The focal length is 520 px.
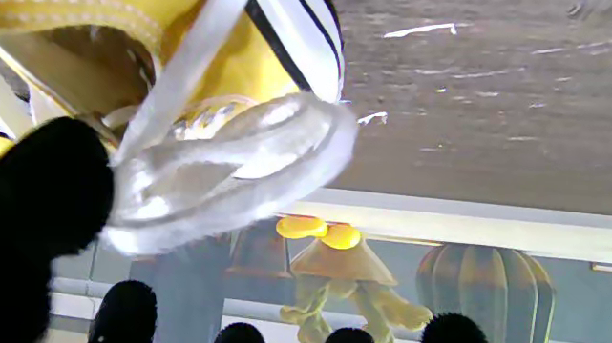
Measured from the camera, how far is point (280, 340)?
0.547 m

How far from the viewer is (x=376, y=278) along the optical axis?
0.562 m

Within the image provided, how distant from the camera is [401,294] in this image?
560mm

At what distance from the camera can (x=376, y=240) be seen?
0.568 m

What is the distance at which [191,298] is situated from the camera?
1.826 feet

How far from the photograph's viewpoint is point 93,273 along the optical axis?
571 mm

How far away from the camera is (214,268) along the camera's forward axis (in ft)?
1.841

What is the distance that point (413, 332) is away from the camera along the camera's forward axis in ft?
1.814
